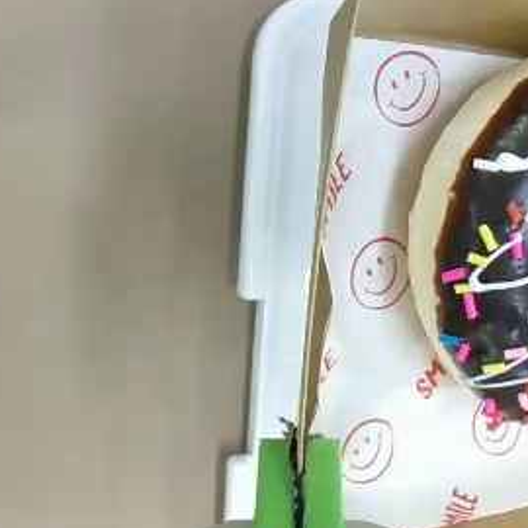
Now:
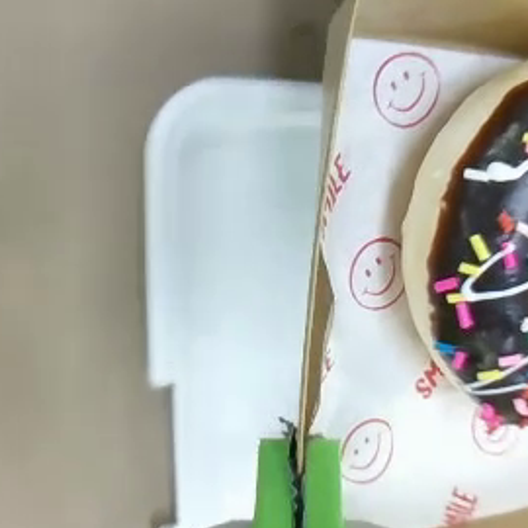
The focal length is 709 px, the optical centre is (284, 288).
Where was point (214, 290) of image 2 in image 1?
[307, 209]
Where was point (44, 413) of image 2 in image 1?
[117, 327]
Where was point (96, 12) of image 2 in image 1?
out of view
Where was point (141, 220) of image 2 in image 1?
[240, 129]
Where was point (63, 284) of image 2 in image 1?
[153, 188]
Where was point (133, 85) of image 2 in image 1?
out of view
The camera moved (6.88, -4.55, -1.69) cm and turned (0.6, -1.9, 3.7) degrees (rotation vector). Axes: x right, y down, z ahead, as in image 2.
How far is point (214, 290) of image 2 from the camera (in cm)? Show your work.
In image 1: (307, 209)
Lens distortion: small
Corrected for the turn = (307, 209) rotated by (-0.6, 1.9, -3.7) degrees = (326, 214)
Shift in x = 326 - 214 = 112 px
Pixels from centre = 326 - 284 = 42 px
Depth = (focal length * move right - pixels from centre * move ahead) / shift = (709 * 6.88 - 42 * (-1.69)) / 112 = (4877.92 - (-70.98)) / 112 = 4948.9 / 112 = 44.2 cm
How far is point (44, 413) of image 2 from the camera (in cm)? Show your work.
In image 1: (117, 327)
Lens distortion: too large to triangulate
Depth by eye: about 42.2 cm
